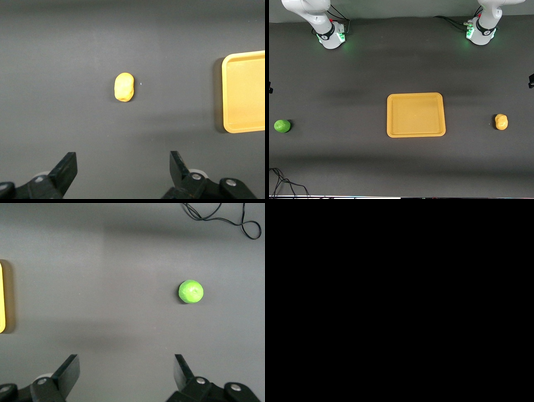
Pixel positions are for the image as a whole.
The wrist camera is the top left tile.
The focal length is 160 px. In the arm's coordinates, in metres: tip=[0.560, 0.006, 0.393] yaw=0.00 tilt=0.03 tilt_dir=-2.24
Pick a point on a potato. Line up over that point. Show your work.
Potato: at (124, 87)
Where the gripper would land: (133, 106)
Error right in the picture ≈ -0.025 m
Error up in the picture ≈ 0.068 m
Picture right, in the arm's axes = (cos(yaw), sin(yaw)) = (cos(0.00), sin(0.00)) = (1.000, 0.000)
Picture up, in the arm's axes = (-sin(yaw), cos(yaw)) = (0.000, 1.000)
Move = error right · picture right + error up · picture up = -0.025 · (1.000, 0.000) + 0.068 · (0.000, 1.000) = (-0.025, 0.068) m
New position = tip + move = (0.560, 0.006) + (-0.025, 0.068) = (0.535, 0.074) m
Distance to move = √((-0.025)² + 0.068²) = 0.072 m
Already lined up (within 0.02 m)? 0.072 ≥ 0.02, so no
